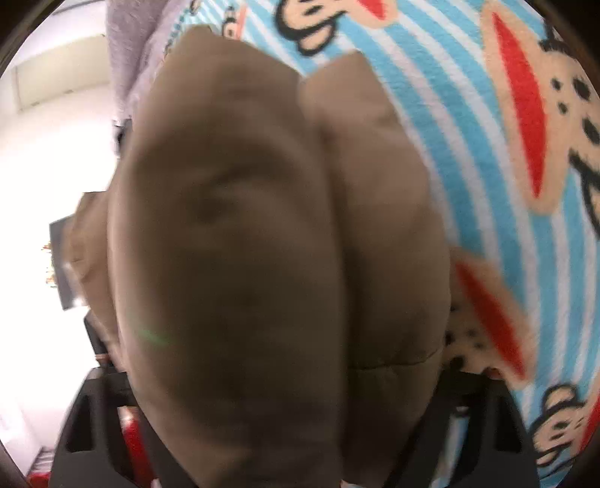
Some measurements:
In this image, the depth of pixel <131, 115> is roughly 0.505 metres.
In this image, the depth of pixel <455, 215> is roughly 0.091 metres.
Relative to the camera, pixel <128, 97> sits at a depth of 0.466 metres.
